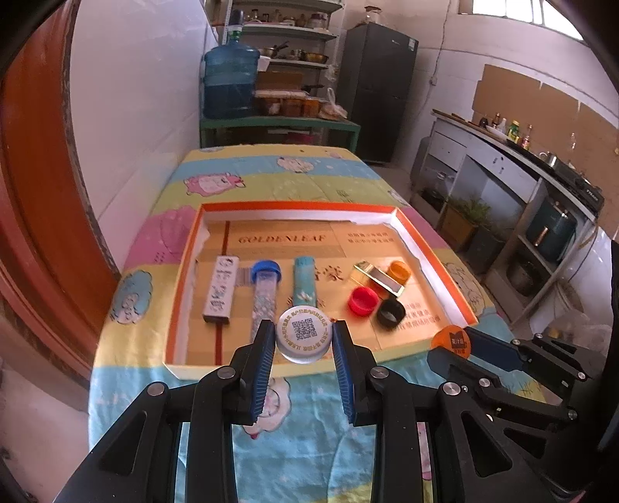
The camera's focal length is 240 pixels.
If a photographer sorted just the white cap near column 304, row 329 and the blue cap near column 263, row 264 into near and far layers, would the blue cap near column 263, row 264 go in the background or the foreground?
=> The background
Once the picture is given a quarter turn to the left, is the red cap near column 364, row 299 positioned lower or higher than the blue cap near column 263, row 264?
=> Higher
Starting at the red cap near column 364, row 299 in the picture, which horizontal direction leads toward the blue cap near column 263, row 264, right or left?
=> Left
